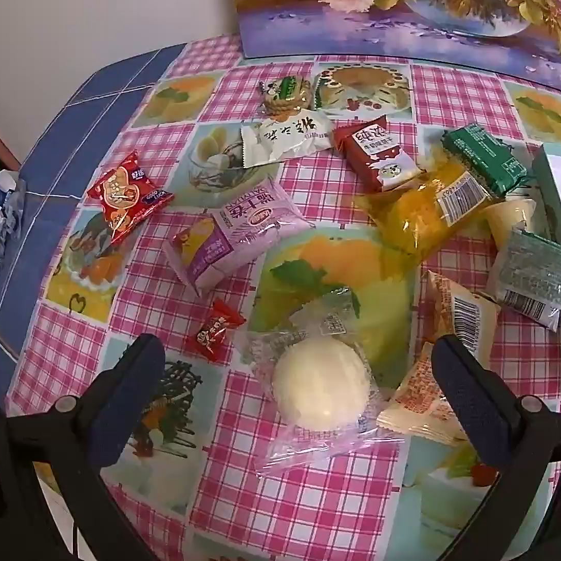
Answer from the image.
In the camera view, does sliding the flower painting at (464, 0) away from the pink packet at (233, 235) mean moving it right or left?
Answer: right
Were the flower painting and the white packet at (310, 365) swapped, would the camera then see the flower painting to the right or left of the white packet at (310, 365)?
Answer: left
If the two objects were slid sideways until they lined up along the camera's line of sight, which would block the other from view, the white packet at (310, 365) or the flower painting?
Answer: the white packet
